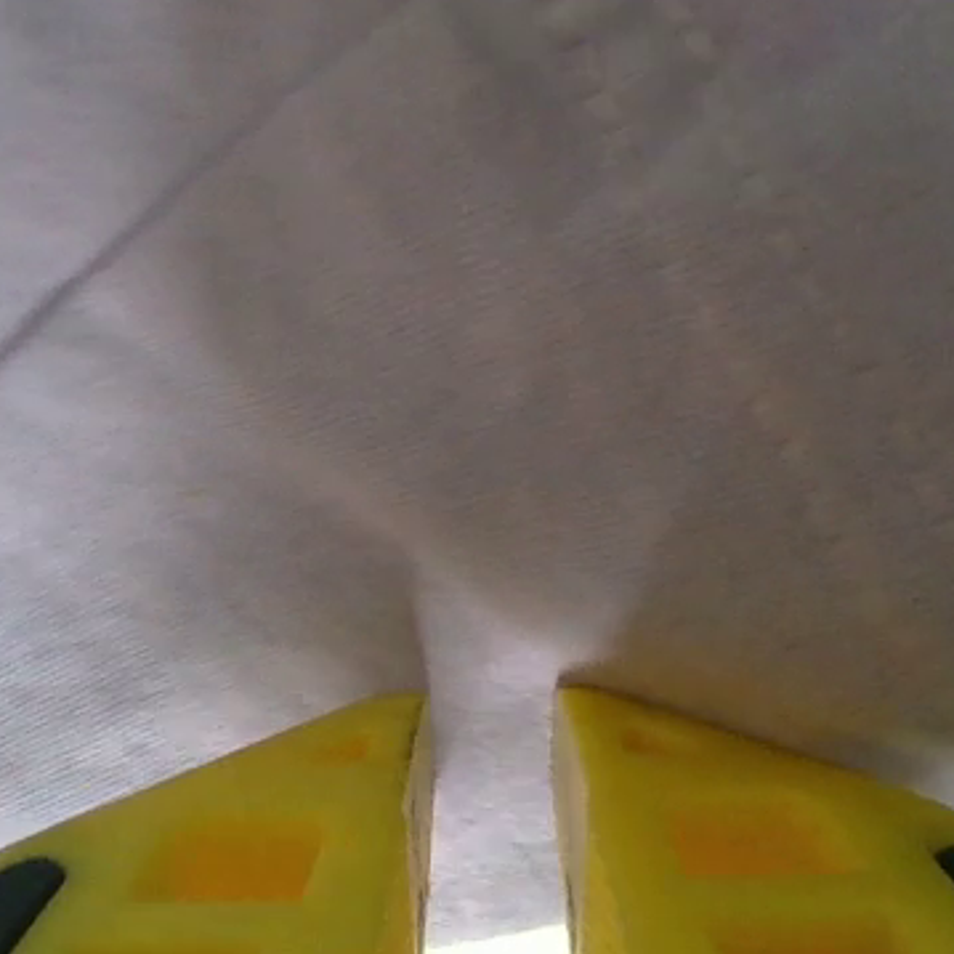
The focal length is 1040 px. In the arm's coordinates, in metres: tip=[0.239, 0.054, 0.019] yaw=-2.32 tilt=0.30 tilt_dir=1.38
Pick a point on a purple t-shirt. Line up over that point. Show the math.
Purple t-shirt: at (423, 240)
Where the gripper would land: (512, 672)
Gap right in the image ≈ -0.007 m
Gap up in the image ≈ 0.046 m
Image right, in the arm's axes = (cos(yaw), sin(yaw)) = (cos(-2.32), sin(-2.32)) = (-0.681, -0.732)
Image up, in the arm's axes = (-sin(yaw), cos(yaw)) = (0.732, -0.681)
Move = gap right × image right + gap up × image up = -0.007 × (-0.681, -0.732) + 0.046 × (0.732, -0.681) = (0.038, -0.026) m
New position = tip + move = (0.239, 0.054) + (0.038, -0.026) = (0.277, 0.028) m
Length of the move = √(0.038² + (-0.026)²) = 0.046 m
Lined up before moving (within 0.02 m)? 0.046 ≥ 0.02, so no
